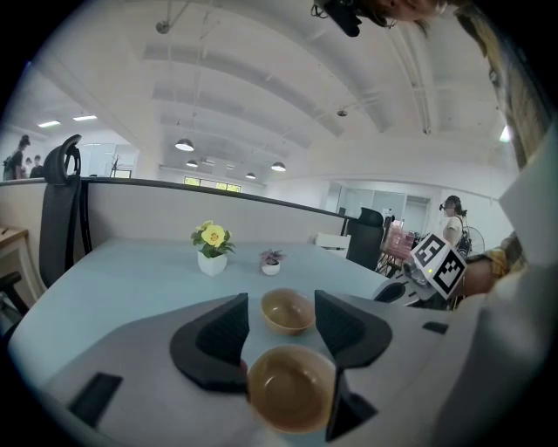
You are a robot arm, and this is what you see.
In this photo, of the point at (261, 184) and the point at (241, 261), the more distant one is the point at (261, 184).
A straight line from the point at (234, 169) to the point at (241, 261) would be 213 inches long.
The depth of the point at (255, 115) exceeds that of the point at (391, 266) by 80 inches.
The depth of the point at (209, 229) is 13 inches.
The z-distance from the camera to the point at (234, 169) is 197 inches.
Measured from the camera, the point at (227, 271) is 16 inches away.
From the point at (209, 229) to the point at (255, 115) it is 169 inches.
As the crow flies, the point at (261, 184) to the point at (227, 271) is 207 inches.
